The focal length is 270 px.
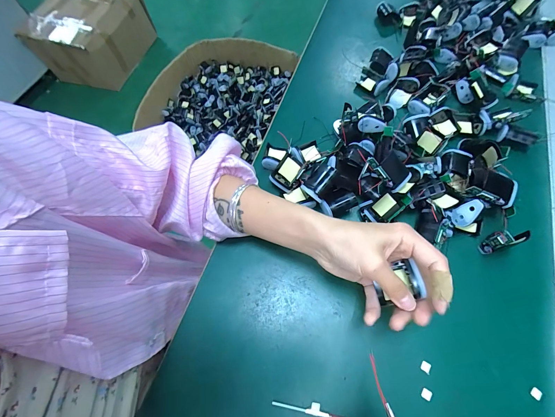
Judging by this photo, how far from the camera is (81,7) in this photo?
5.398 ft

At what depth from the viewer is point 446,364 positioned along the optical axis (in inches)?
10.85

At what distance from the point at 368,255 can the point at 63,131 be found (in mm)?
280

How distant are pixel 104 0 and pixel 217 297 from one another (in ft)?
6.644

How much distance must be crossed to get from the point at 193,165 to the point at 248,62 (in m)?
1.030

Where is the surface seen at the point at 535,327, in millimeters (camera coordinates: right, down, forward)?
(277, 128, 278)

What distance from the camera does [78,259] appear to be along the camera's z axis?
0.772 feet

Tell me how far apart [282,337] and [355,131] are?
27.9 centimetres

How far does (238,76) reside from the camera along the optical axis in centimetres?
114.9

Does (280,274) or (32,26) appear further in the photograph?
(32,26)

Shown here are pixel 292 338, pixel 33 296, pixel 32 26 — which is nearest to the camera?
pixel 33 296

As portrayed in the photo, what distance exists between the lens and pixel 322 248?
25.3cm

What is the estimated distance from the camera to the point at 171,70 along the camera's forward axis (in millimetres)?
1237

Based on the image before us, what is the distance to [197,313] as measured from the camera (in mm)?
324

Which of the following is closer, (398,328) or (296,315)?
(398,328)

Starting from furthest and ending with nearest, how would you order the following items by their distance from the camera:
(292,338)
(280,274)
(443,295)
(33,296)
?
(280,274)
(292,338)
(443,295)
(33,296)

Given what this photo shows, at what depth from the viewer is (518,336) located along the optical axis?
0.276 m

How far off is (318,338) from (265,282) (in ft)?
0.286

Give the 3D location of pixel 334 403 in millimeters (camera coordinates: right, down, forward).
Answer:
(58, 197, 271)

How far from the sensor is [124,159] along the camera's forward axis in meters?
0.273

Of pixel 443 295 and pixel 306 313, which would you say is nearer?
pixel 443 295

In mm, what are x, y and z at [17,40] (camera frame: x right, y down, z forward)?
(-1302, -841, 1462)

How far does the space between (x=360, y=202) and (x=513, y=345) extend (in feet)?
0.721
